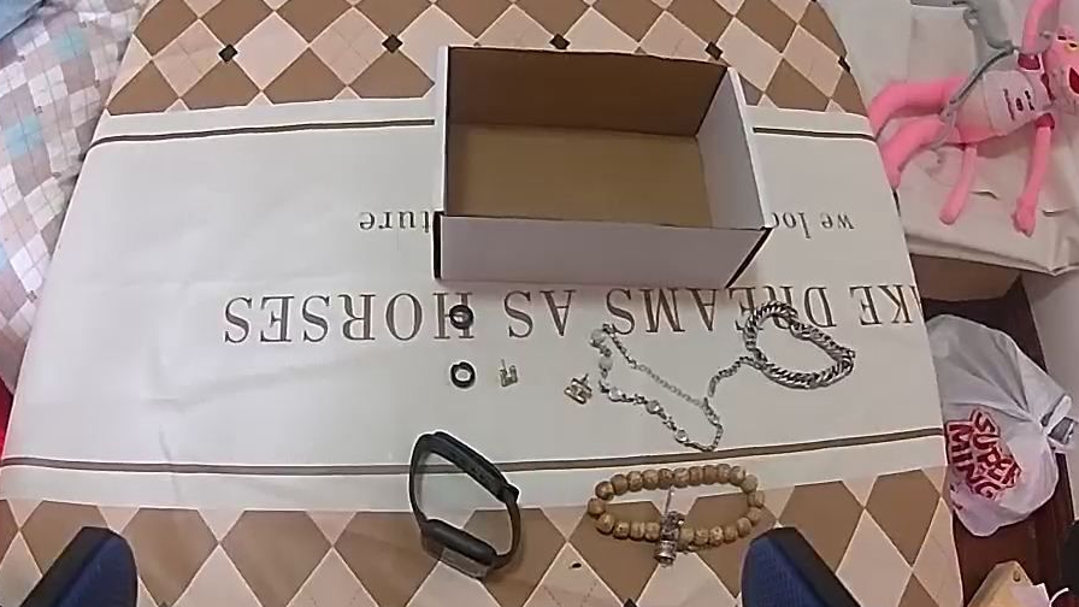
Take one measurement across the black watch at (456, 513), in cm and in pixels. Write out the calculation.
Real span ~ 5.5 cm
Edges: (430, 552), (491, 462)
Span in pixels = sqrt((491 - 430)**2 + (552 - 462)**2) = 109 px
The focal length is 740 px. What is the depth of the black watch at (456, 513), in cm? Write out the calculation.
Depth = focal length * real span / span in pixels = 740 * 5.5 / 109 = 37.3 cm
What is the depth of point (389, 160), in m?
0.464
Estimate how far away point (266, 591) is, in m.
0.354
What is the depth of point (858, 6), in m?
0.861
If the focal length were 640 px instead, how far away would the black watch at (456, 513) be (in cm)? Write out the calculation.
Depth = focal length * real span / span in pixels = 640 * 5.5 / 109 = 32.3 cm
